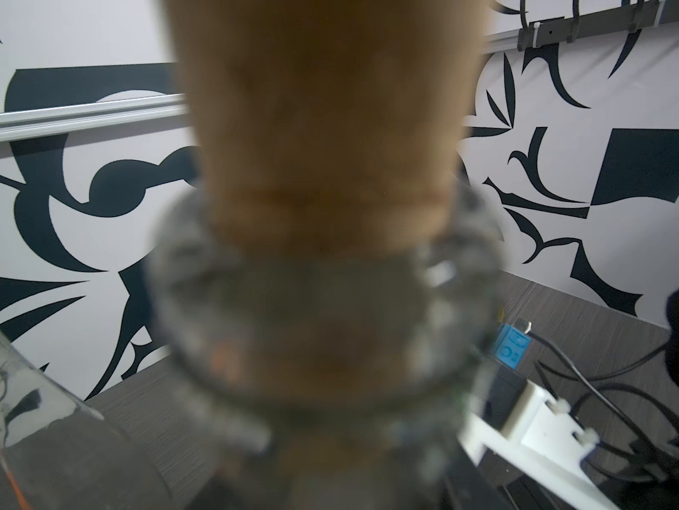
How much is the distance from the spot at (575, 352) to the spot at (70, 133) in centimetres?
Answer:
Around 83.5 centimeters.
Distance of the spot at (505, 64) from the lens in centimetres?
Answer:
Estimated at 56.4 centimeters.
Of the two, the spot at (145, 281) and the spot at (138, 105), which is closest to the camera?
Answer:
The spot at (138, 105) is nearer the lens.
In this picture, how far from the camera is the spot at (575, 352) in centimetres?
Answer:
I'd say 47.3 centimeters.
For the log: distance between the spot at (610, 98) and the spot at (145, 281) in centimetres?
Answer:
About 86.5 centimeters.
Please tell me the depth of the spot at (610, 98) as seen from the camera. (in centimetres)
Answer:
Close to 47.4 centimeters.
